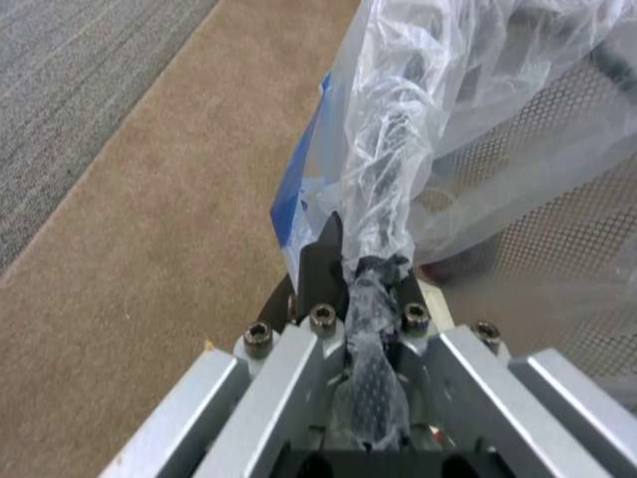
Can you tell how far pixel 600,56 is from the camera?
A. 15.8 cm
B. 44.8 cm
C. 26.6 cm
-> A
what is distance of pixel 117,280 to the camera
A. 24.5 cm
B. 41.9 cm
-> B
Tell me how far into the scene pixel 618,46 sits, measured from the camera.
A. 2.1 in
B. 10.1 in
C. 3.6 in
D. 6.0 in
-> D
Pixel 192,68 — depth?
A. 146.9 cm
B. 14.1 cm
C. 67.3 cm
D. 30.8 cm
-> C
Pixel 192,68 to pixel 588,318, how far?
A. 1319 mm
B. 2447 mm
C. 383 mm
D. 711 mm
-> D
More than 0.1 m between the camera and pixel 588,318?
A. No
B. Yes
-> B
